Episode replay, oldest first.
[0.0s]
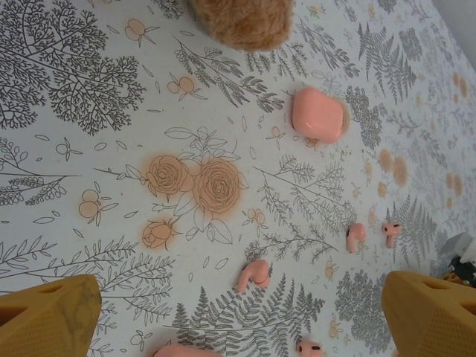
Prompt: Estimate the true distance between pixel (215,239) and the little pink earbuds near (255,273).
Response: 4.3 centimetres

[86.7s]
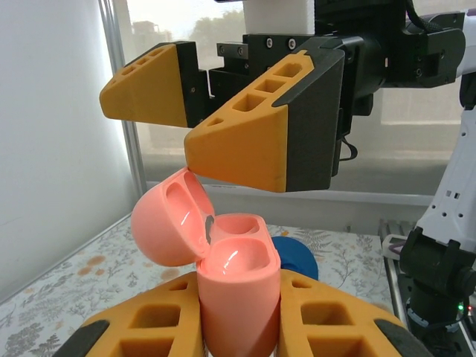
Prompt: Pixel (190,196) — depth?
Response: 8.7 centimetres

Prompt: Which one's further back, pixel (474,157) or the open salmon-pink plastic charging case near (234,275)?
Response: pixel (474,157)

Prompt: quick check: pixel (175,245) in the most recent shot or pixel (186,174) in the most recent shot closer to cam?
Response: pixel (175,245) in the most recent shot

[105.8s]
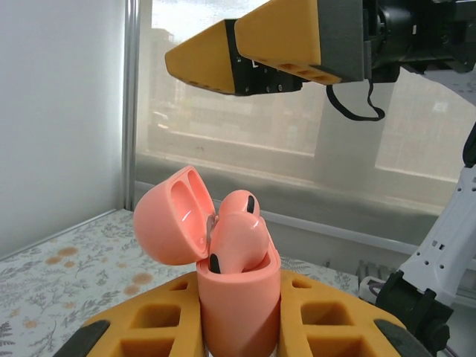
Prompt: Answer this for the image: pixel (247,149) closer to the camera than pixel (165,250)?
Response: no

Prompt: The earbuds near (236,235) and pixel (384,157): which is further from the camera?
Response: pixel (384,157)

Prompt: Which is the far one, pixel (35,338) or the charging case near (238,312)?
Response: pixel (35,338)

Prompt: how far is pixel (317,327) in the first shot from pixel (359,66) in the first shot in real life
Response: 29.5 centimetres

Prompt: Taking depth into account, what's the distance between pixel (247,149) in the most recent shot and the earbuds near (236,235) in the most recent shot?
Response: 80.0 centimetres

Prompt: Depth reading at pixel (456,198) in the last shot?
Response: 40.7 centimetres

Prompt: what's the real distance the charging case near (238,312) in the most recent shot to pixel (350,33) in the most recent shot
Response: 13.6 centimetres

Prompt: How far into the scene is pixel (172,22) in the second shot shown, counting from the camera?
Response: 80.0 centimetres

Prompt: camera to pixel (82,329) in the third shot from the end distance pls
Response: 8.4 centimetres

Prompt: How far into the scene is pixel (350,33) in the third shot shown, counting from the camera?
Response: 13.9 centimetres

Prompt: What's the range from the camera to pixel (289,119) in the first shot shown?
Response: 27.2 centimetres

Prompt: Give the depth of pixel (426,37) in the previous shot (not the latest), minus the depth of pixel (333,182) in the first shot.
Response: -9.4 centimetres

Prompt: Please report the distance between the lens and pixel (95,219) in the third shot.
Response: 82.9 centimetres

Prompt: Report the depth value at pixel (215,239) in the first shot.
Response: 21.7 centimetres

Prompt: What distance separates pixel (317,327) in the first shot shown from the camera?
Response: 27.7 centimetres

